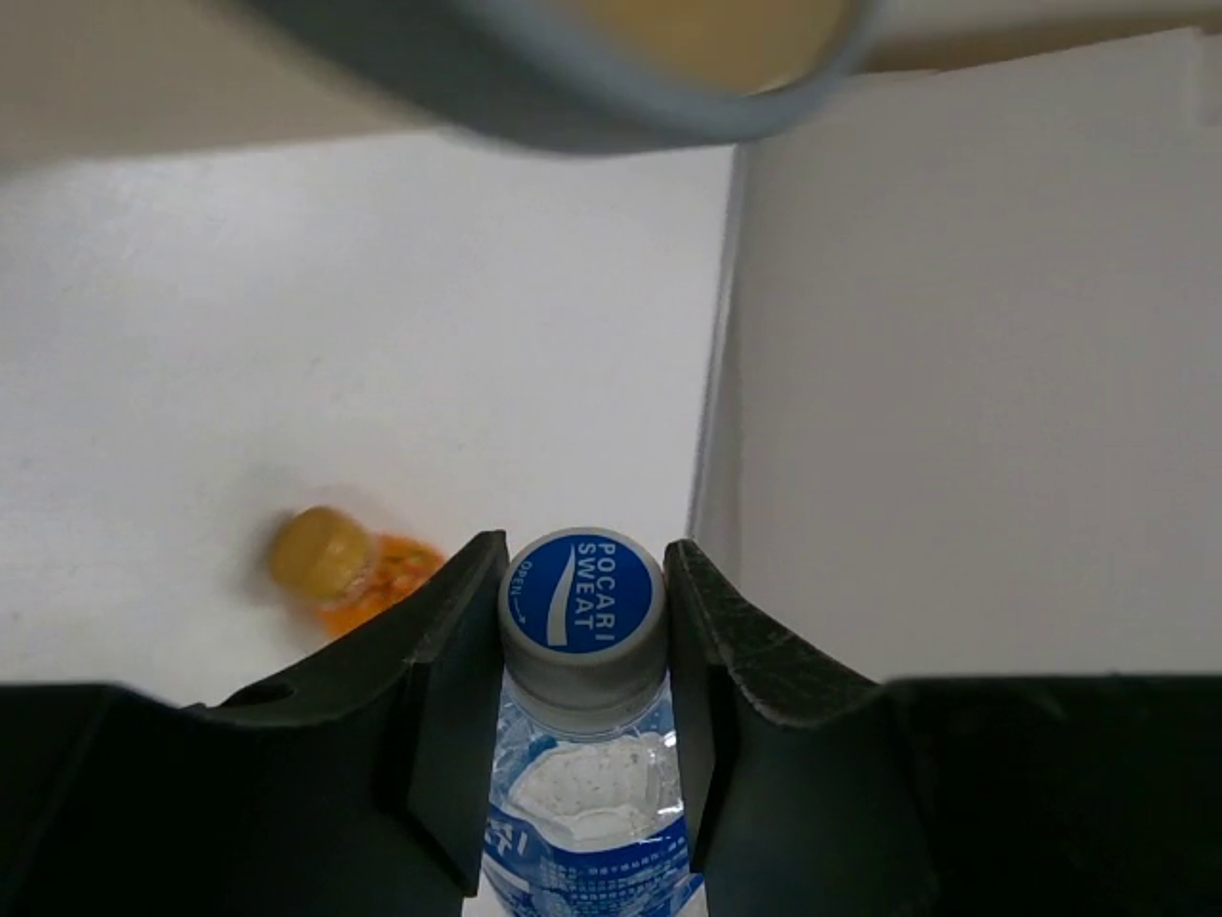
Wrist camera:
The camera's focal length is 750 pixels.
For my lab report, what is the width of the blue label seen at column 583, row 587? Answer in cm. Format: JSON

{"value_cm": 2.4}

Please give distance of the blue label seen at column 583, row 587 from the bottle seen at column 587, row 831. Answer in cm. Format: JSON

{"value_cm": 5.2}

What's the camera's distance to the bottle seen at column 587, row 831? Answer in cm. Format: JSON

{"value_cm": 14.1}

